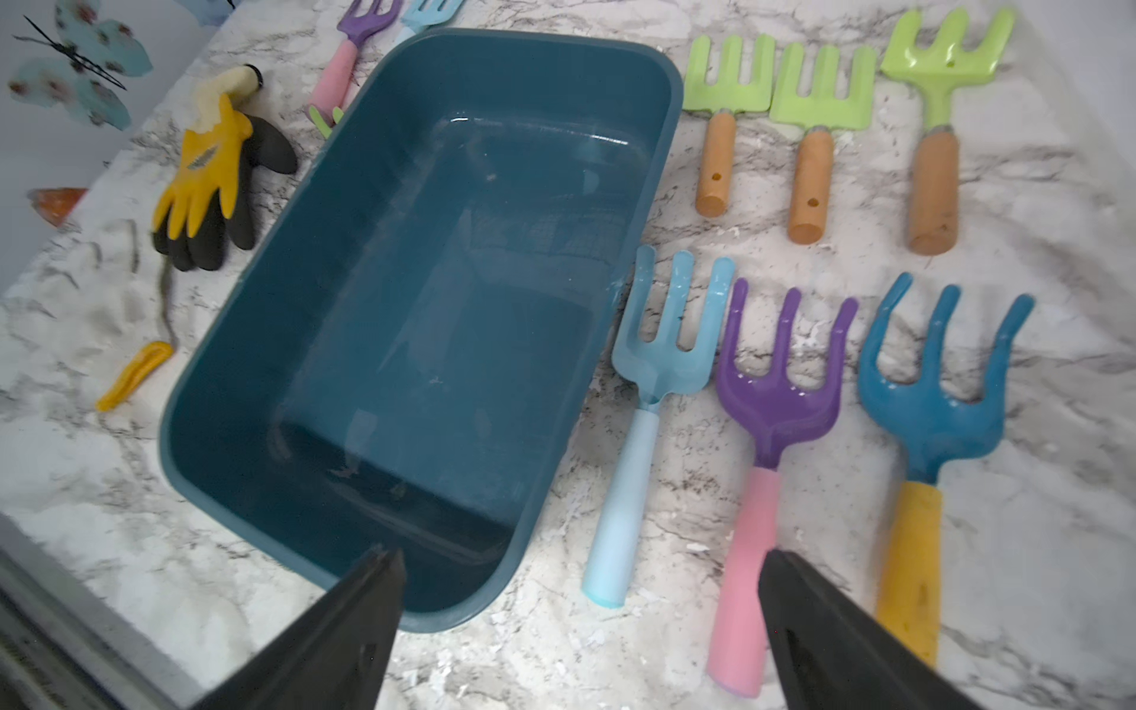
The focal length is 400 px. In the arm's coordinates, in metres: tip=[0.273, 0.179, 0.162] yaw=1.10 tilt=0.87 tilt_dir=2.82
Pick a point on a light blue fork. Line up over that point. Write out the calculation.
Light blue fork: at (668, 371)
Spot straight below the gripper: (613, 552)
Offset right in the image ≈ 0.038 m
Offset up in the image ≈ 0.100 m
Image right, in the arm's axes = (cos(yaw), sin(yaw)) = (cos(1.10), sin(1.10)) = (0.454, 0.891)
Image up, in the arm's axes = (-sin(yaw), cos(yaw)) = (-0.891, 0.454)
Move = offset right · image right + offset up · image up = 0.038 · (0.454, 0.891) + 0.100 · (-0.891, 0.454) = (-0.072, 0.079) m
Target = tip + move = (0.273, 0.179) + (-0.072, 0.079) = (0.201, 0.258) m
Length of the move = √((-0.072)² + 0.079²) = 0.107 m
Already lined up (within 0.02 m)? 0.107 ≥ 0.02, so no
